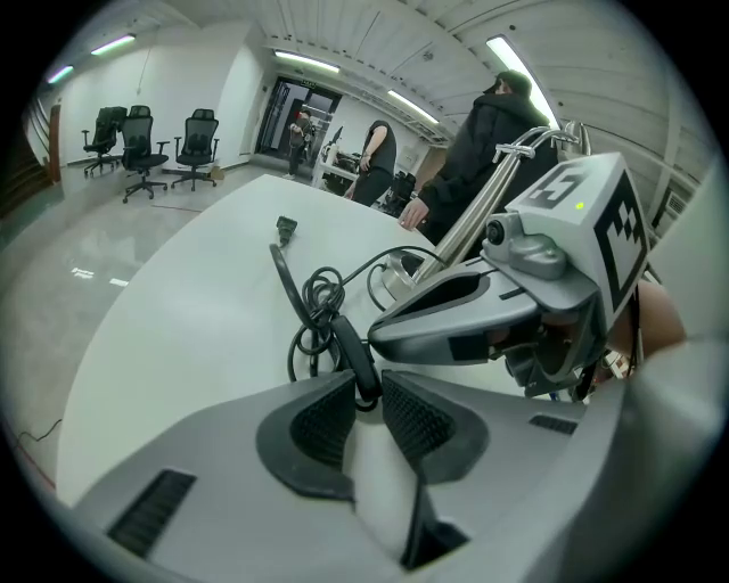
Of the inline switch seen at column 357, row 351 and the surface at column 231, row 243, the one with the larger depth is the surface at column 231, row 243.
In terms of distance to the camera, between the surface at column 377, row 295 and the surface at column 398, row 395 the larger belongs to the surface at column 377, row 295.
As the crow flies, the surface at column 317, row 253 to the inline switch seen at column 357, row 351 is 15 cm.
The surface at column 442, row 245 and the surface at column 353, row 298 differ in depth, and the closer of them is the surface at column 353, row 298.
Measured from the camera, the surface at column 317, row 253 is 22 cm away.
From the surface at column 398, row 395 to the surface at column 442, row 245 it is 19 cm.
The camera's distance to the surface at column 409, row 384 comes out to 9 cm.
